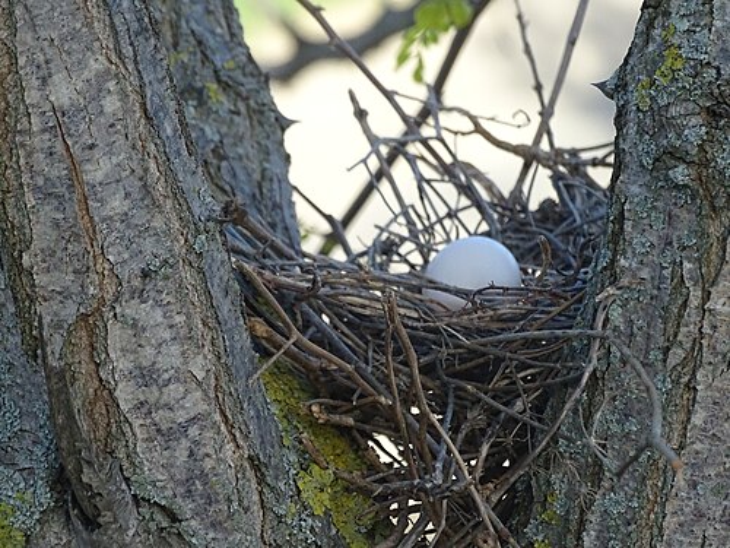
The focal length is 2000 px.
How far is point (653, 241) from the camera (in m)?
0.52
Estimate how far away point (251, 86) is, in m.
0.70
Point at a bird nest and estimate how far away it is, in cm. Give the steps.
Location: (424, 349)
Endpoints: (393, 542), (472, 117)
Apparent span = √((472 − 393)² + (542 − 117)²) = 432 px
Physical span ≈ 12.5 cm
Depth = focal length × physical span ÷ apparent span = 2000 × 12.5 ÷ 432 = 57.9 cm
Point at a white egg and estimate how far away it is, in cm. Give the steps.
Location: (472, 268)
Endpoints: (428, 276), (516, 259)
Apparent span = √((516 − 428)² + (276 − 259)²) = 90 px
Physical span ≈ 2.9 cm
Depth = focal length × physical span ÷ apparent span = 2000 × 2.9 ÷ 90 = 64.4 cm
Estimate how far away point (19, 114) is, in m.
0.48
